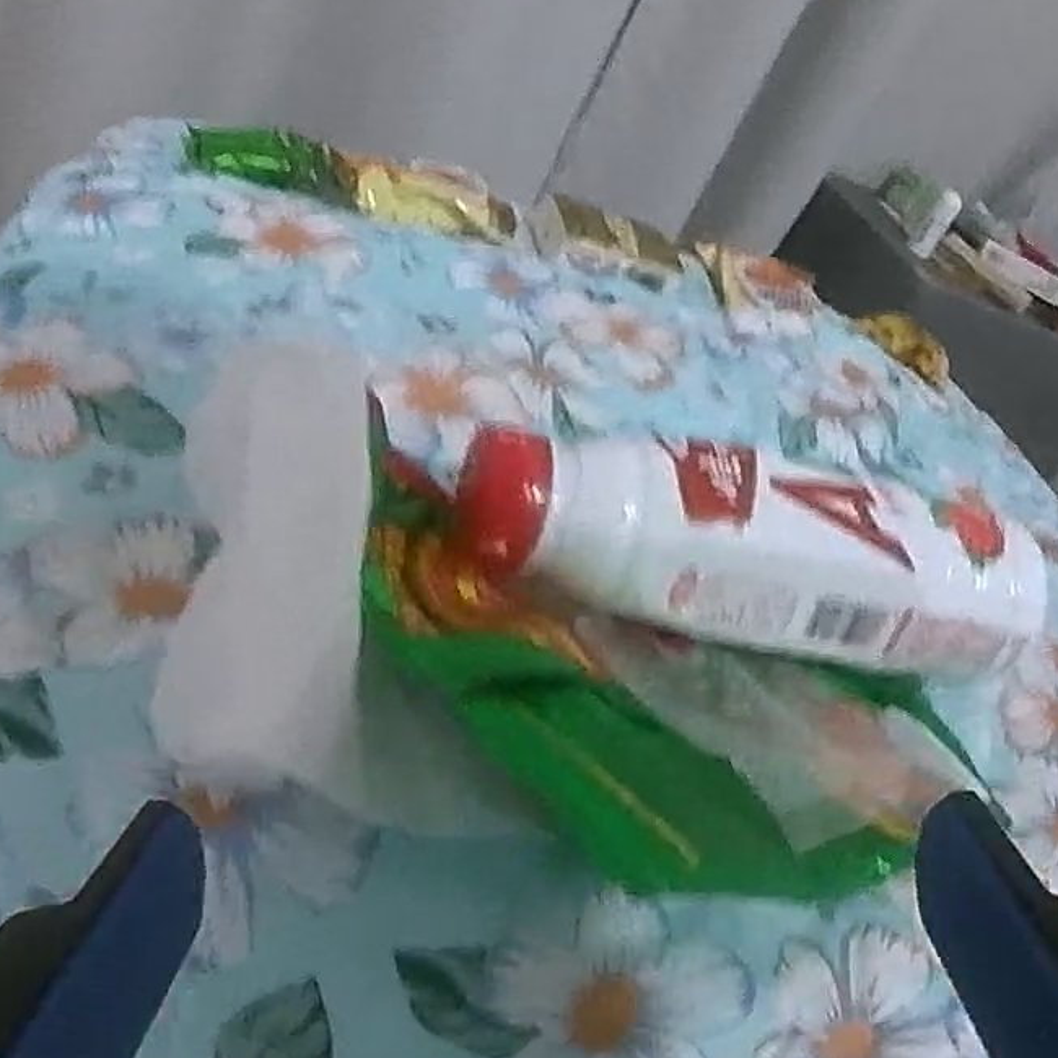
The real width of the white bottle near x=725, y=544 is roughly 5.6cm.
From the viewpoint of this photo, the white bottle near x=725, y=544 is 27.5cm away.
The camera's distance to the green snack wrapper near x=292, y=161 comes out to 47.0cm.
